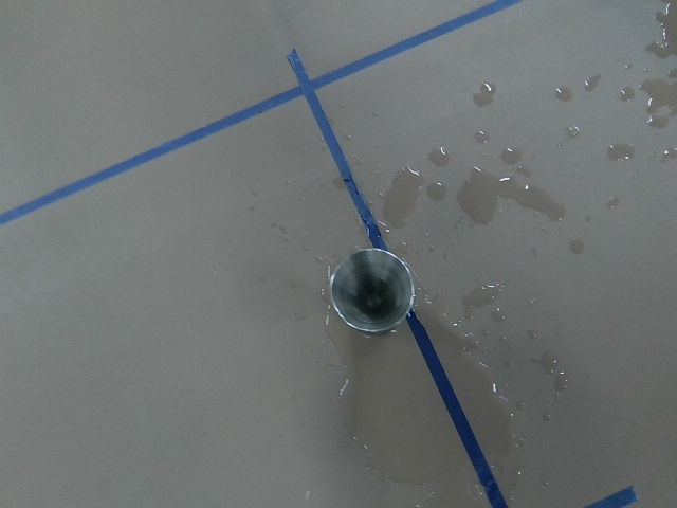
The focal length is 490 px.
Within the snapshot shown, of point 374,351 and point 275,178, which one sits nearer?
point 374,351

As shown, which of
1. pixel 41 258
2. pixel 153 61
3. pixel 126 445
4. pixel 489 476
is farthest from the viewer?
pixel 153 61

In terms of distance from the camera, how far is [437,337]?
38.6 centimetres

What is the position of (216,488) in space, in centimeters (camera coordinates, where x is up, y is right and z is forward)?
(-17.7, -9.4, 37.7)

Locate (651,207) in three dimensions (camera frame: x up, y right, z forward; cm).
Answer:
(3.9, 25.0, 39.4)

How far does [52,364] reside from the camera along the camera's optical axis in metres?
0.407

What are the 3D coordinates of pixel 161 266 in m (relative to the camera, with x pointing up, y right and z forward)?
(-0.008, -0.151, 0.417)

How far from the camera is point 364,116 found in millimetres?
430

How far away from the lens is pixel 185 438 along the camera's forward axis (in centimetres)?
38.6

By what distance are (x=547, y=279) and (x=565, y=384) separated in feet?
0.264

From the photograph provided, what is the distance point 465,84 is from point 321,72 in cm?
12.8

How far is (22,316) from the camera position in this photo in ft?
1.371

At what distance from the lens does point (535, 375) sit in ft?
1.229

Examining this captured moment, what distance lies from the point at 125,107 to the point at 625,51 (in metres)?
0.446

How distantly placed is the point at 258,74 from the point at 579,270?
0.322 meters

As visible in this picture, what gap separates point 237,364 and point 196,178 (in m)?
0.165

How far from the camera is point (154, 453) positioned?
15.19 inches

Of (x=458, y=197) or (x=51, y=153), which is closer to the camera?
(x=458, y=197)

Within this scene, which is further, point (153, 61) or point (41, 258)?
point (153, 61)

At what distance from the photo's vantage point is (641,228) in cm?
39.1

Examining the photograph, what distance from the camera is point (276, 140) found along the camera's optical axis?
43.2 centimetres

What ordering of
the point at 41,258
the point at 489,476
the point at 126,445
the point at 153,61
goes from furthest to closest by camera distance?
1. the point at 153,61
2. the point at 41,258
3. the point at 126,445
4. the point at 489,476

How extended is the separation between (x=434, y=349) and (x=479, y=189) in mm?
137
